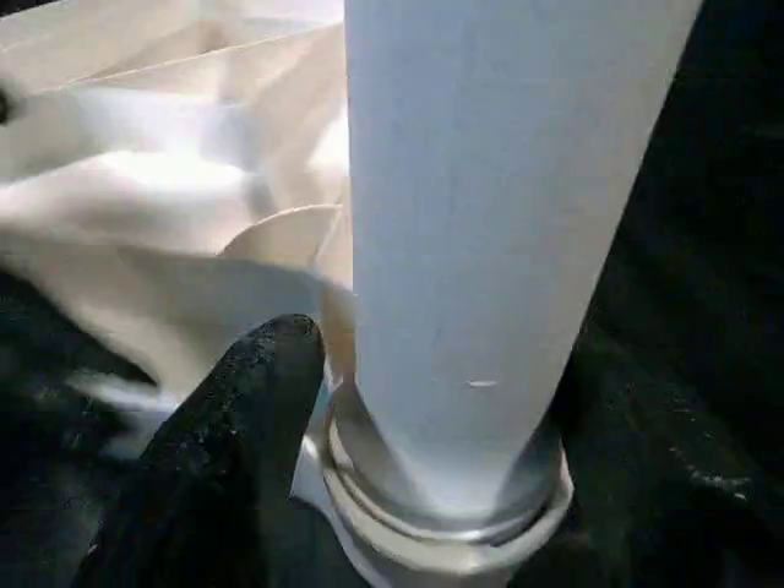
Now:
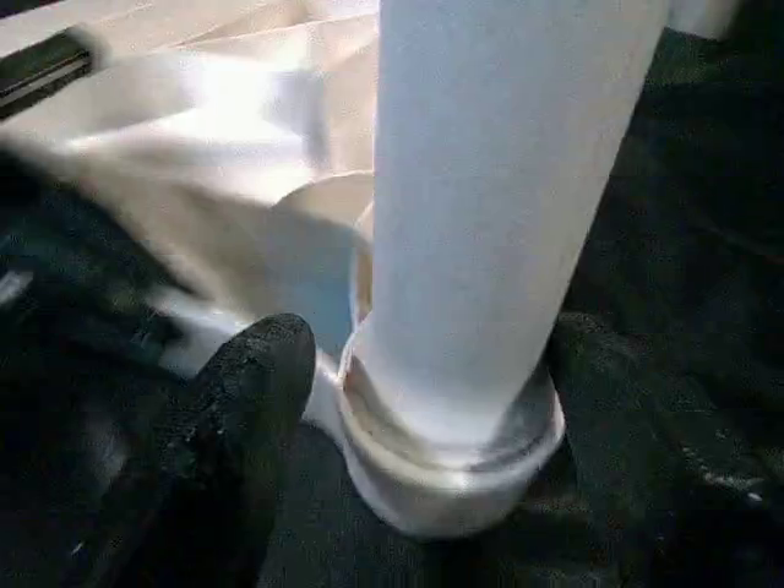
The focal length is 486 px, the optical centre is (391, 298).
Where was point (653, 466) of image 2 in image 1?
on the gripper
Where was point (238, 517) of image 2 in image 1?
on the gripper
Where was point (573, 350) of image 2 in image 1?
on the gripper
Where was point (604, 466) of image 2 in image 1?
on the gripper
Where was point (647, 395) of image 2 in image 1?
on the gripper
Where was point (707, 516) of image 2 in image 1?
on the gripper
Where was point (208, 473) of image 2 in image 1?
on the gripper
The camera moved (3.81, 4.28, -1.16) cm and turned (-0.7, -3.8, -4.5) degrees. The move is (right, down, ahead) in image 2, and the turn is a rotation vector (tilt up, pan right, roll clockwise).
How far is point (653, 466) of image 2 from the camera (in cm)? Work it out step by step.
In image 1: it moves with the camera, so can't triangulate
Depth by eye ≈ 6.7 cm
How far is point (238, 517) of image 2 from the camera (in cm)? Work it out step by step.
In image 1: it moves with the camera, so can't triangulate
Depth by eye ≈ 6.7 cm
